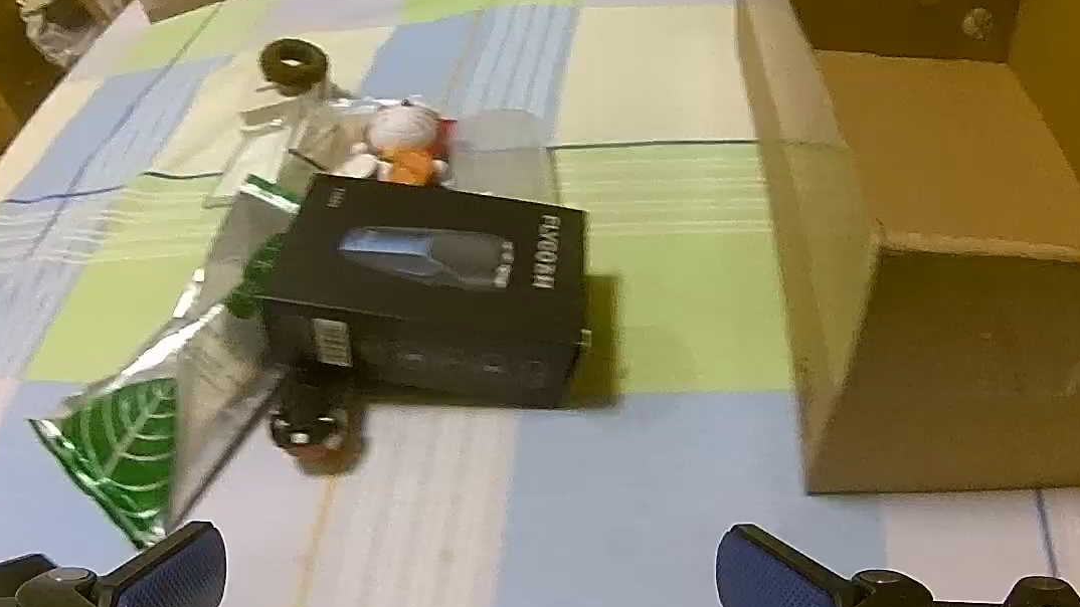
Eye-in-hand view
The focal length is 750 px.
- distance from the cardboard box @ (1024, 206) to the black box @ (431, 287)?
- 33.0 centimetres.
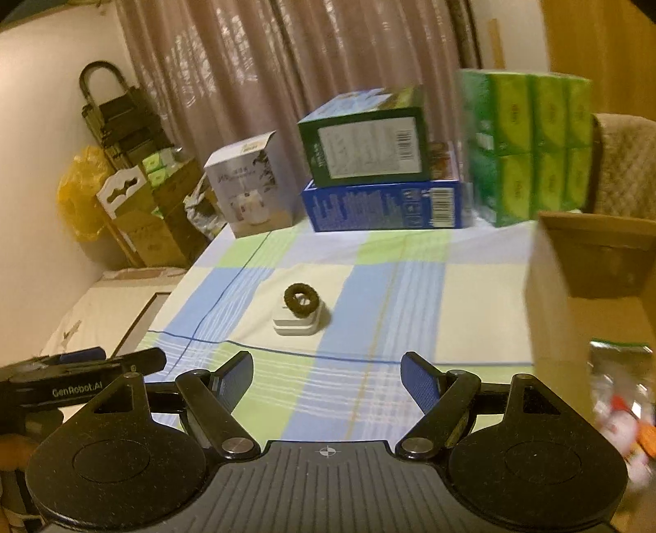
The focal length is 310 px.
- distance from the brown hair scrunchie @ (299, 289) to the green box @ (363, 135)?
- 25.2 centimetres.
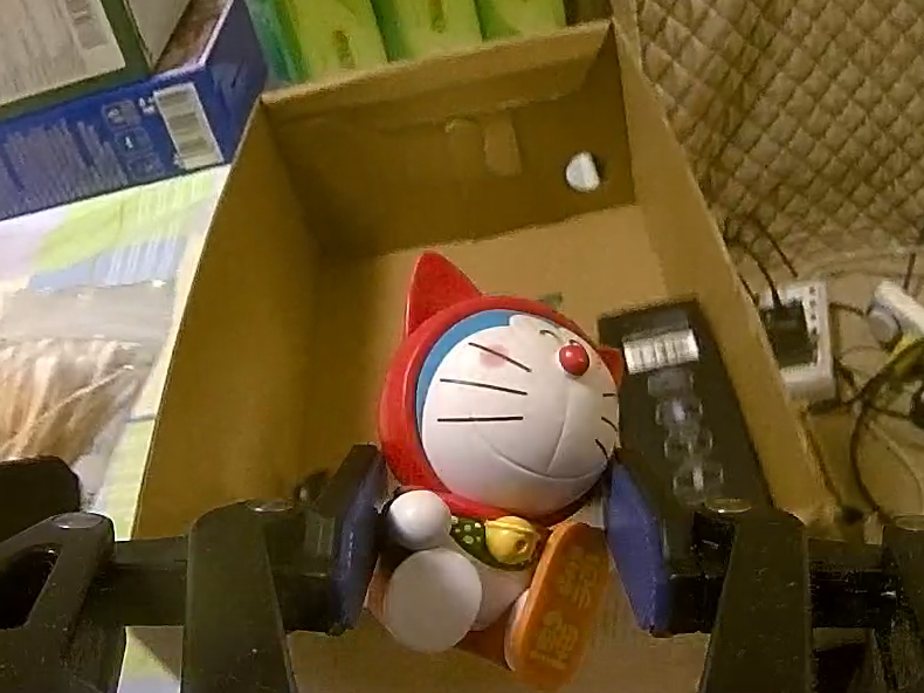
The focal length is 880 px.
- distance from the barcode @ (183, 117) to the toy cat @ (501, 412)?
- 60.1 centimetres.
